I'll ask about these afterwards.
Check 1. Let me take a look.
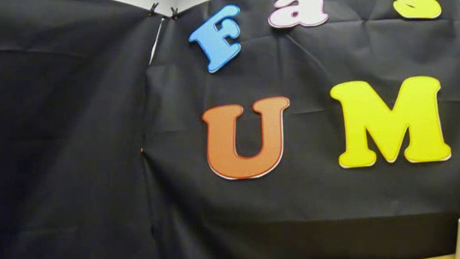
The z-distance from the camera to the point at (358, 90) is 70 cm.
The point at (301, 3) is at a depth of 88 cm.
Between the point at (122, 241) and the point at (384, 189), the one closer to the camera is the point at (384, 189).
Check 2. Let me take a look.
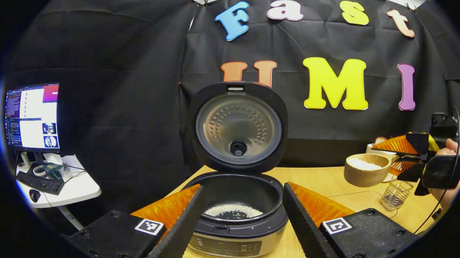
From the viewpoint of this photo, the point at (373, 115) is 52 cm away.
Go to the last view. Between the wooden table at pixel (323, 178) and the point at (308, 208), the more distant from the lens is the wooden table at pixel (323, 178).
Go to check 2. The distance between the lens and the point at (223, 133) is 35 cm.
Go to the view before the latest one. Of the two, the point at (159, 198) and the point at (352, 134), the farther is the point at (159, 198).
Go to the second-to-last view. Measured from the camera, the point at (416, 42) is 63 cm away.
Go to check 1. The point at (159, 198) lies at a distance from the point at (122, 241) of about 23 cm.
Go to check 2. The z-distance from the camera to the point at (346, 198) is 37 cm.
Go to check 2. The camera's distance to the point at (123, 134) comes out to 71 cm.
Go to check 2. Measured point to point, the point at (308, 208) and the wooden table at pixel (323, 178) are 60 cm apart.
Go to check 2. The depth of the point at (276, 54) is 71 cm.
